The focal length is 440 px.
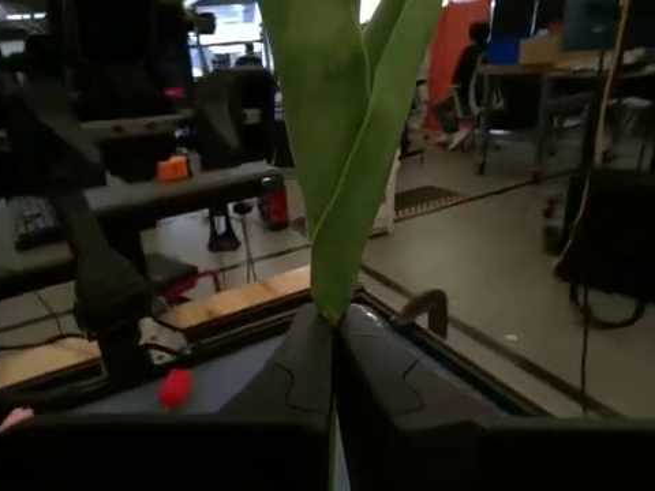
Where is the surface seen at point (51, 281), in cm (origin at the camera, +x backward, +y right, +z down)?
(-80.3, -53.0, 6.9)

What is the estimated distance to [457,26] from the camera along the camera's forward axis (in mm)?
4847

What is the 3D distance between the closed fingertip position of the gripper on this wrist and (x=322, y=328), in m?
0.018

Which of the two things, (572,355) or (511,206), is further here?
(511,206)

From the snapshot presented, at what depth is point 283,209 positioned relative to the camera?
3.442 meters

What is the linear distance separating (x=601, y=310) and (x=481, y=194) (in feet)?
6.040

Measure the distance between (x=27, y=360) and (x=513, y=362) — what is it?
180.3 cm

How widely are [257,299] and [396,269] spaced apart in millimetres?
2089

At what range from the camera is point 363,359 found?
3.04 inches

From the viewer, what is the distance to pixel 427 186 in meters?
4.195

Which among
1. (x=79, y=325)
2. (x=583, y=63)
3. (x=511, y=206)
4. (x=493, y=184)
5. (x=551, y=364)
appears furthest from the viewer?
(x=493, y=184)

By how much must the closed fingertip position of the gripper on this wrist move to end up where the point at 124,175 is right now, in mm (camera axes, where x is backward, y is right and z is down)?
(-167, -132, -65)

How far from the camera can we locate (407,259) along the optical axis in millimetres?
2857

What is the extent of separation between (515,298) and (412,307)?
1.925 meters

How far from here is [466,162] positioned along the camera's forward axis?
15.944ft

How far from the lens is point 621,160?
3.049 m

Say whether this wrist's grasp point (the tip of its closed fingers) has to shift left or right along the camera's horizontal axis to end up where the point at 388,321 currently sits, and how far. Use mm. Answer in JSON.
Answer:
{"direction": "right", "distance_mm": 88}

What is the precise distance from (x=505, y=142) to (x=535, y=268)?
229.6cm

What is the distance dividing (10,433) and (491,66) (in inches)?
175.05

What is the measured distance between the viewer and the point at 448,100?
5.148 metres

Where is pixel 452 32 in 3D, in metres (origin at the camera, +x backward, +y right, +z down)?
(-4.903, 1.333, -2.304)

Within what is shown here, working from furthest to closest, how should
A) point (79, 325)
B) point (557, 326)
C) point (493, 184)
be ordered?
point (493, 184) > point (557, 326) > point (79, 325)

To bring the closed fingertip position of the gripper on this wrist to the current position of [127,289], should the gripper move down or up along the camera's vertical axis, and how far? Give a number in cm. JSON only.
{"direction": "down", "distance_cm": 3.5}

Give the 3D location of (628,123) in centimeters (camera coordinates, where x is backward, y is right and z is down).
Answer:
(-293.1, 187.4, -76.5)

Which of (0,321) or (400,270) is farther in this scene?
(400,270)

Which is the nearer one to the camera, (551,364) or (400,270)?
(551,364)

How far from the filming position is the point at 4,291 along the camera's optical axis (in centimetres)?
76.4
